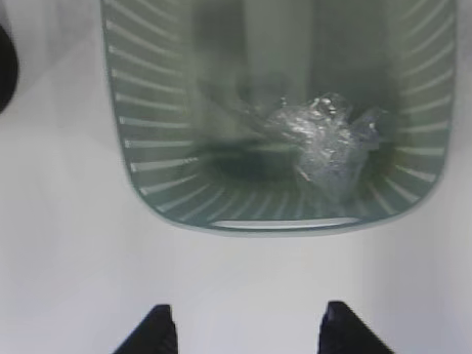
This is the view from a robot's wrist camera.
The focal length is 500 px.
> With 20 centimetres more along my pointing direction, would I still be short of the pale green slatted basket @ <129, 139>? True or false?
False
> Please say if the pale green slatted basket @ <129, 139> is on the left or right of the tool. Reply in plain English.
Hmm, left.
> In the gripper's own coordinates, how far up or down is the pale green slatted basket @ <129, 139> from its approach axis? Reply in plain English.
Around 0.4 centimetres up, I think.
